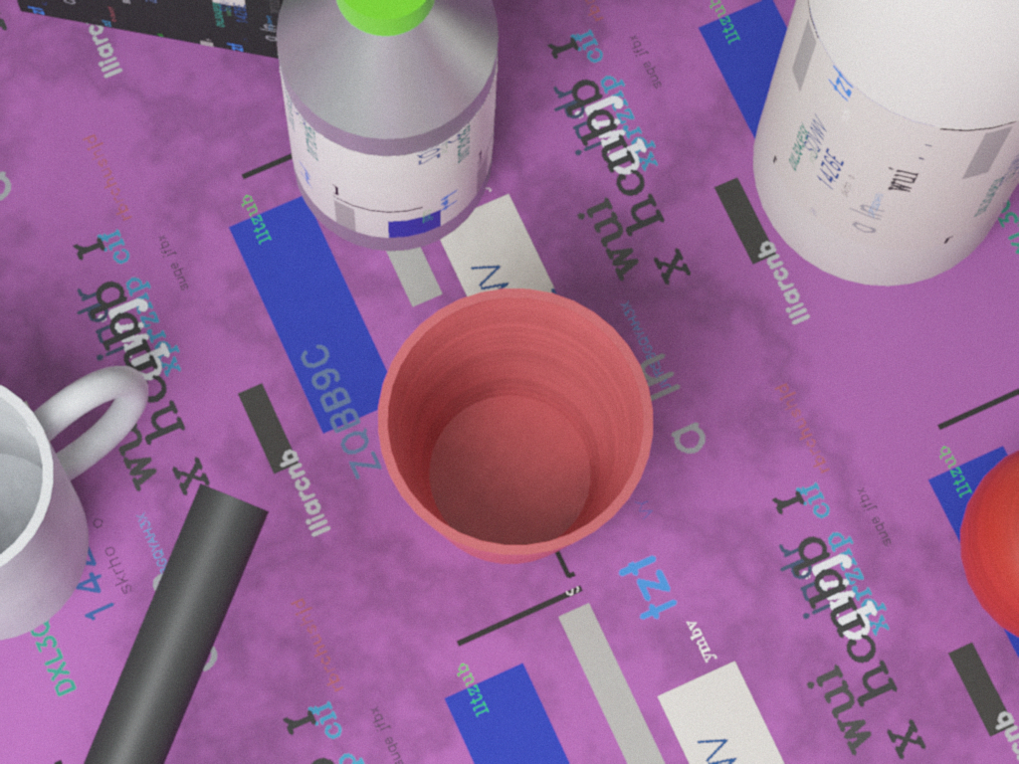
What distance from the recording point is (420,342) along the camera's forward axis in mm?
924

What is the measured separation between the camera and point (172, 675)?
853mm

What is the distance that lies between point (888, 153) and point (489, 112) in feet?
0.431

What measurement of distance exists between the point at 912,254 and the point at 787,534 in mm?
102

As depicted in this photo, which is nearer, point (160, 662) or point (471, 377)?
point (160, 662)

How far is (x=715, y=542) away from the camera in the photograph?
984 millimetres

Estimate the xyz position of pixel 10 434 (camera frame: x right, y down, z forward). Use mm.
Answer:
(-160, 17, 949)

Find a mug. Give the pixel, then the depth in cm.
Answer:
[60,510], 90.9 cm

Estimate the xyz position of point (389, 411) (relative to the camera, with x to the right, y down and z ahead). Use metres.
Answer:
(-0.037, 0.009, 0.918)

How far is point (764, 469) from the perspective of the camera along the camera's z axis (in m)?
0.991

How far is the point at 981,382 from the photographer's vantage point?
1.001m

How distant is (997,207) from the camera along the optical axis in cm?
96.6

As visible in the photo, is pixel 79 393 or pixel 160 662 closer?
pixel 160 662

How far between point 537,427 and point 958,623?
0.504 feet

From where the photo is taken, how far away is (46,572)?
3.037 ft

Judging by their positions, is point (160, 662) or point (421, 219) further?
point (421, 219)

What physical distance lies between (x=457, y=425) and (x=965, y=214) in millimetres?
182

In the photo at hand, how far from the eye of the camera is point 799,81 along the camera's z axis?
0.907 metres
